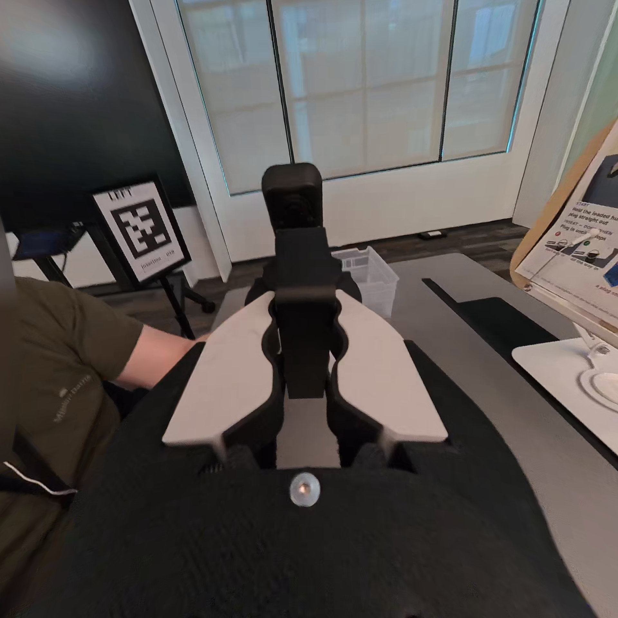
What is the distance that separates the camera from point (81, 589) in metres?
0.04

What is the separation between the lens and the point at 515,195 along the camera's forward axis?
2910 mm

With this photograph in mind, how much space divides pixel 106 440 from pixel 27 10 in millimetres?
1626

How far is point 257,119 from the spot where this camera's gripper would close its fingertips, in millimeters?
2965

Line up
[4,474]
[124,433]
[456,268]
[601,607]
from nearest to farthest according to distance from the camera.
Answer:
1. [124,433]
2. [601,607]
3. [4,474]
4. [456,268]

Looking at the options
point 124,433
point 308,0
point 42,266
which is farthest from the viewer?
point 308,0

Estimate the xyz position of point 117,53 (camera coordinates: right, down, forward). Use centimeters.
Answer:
(-77.7, -103.3, 104.9)

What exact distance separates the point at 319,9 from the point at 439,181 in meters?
1.83

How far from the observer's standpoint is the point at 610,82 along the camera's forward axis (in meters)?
2.19

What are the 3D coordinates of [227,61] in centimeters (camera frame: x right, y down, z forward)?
(-70.6, -213.3, 223.5)

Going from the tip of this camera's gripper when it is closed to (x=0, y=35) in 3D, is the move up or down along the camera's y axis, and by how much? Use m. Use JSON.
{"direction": "up", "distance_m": 1.054}

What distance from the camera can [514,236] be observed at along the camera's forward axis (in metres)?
2.72

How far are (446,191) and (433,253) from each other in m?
0.80

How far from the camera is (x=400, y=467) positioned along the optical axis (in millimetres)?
63

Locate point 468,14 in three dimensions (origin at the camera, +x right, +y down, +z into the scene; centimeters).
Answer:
(135.4, -250.1, 220.5)

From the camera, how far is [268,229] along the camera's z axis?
2.91 m

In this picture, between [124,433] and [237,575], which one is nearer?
[237,575]

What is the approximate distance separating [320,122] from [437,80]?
1.14 metres

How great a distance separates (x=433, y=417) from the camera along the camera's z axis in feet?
0.22

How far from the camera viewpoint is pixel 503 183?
111.96 inches

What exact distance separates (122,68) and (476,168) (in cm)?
308.9

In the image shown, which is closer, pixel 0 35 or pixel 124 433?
pixel 124 433

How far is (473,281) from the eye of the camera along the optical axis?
0.67 m

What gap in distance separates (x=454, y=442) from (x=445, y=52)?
3449 mm

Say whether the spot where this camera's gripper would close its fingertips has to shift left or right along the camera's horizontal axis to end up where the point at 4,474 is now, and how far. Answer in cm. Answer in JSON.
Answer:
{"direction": "left", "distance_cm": 34.0}

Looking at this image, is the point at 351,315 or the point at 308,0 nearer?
the point at 351,315

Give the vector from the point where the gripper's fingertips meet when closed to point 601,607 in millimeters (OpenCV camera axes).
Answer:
(244, 255, 71)
